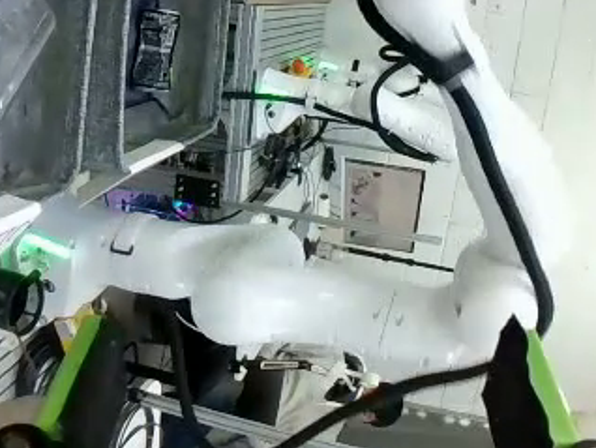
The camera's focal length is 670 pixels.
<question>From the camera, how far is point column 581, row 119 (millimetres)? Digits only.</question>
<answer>2692</answer>
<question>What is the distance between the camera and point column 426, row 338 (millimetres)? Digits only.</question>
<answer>805</answer>
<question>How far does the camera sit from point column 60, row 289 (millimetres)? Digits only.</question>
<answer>893</answer>
